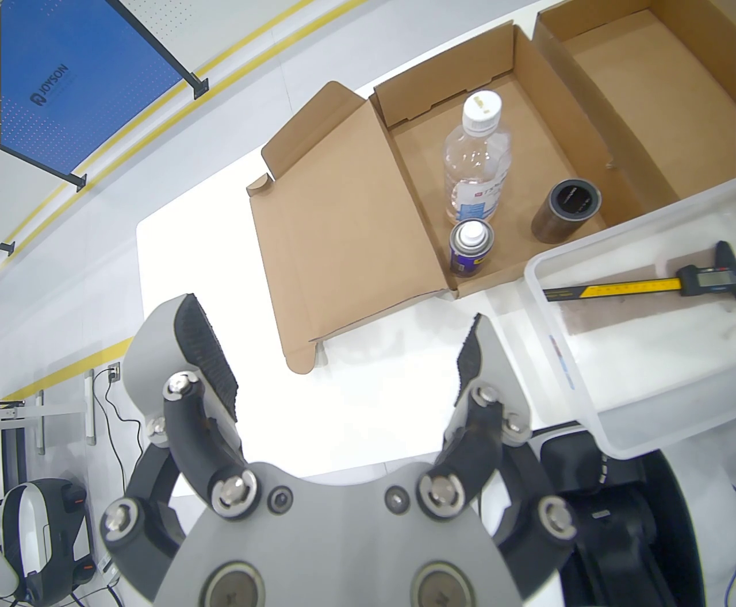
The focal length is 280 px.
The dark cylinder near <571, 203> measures 49 millimeters across.
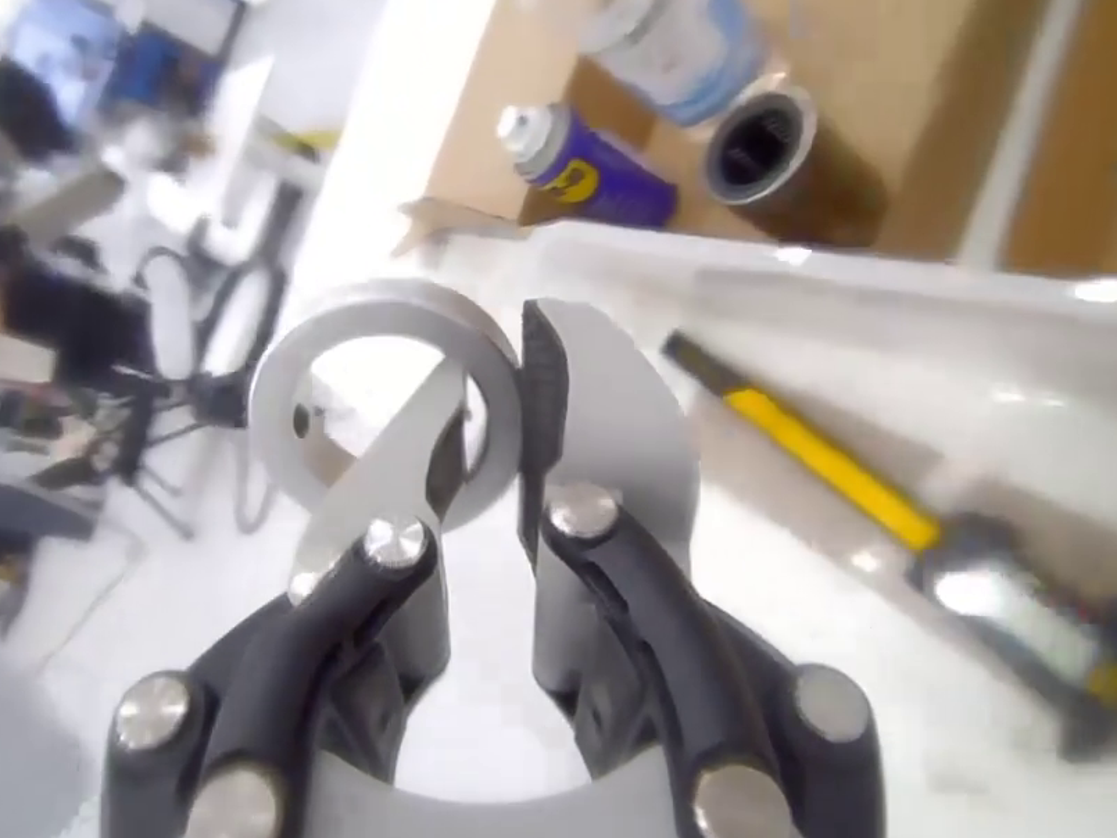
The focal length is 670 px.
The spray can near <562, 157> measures 41 millimeters across.
